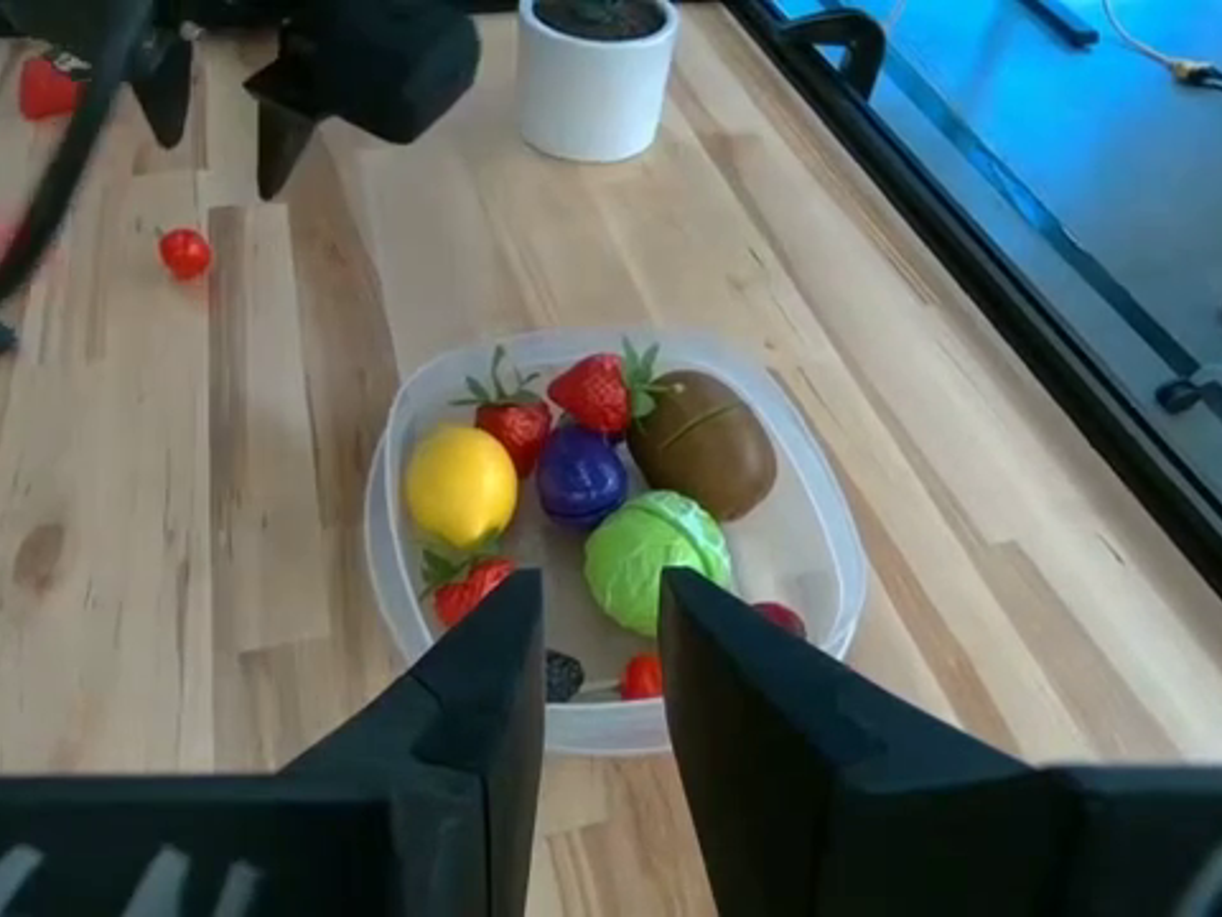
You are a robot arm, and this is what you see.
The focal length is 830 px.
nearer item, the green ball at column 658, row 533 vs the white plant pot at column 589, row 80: the green ball
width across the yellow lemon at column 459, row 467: 42 mm
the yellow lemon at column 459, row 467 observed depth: 311 mm
